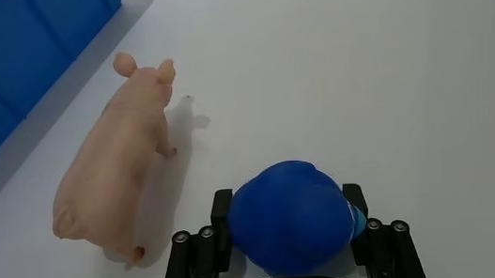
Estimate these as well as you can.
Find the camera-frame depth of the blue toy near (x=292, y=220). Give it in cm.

13.4 centimeters

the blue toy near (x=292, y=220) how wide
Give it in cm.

4.5 centimeters

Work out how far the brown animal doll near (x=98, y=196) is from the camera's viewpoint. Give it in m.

0.135 meters

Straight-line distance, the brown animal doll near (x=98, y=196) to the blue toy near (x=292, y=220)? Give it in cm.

7.2 centimeters

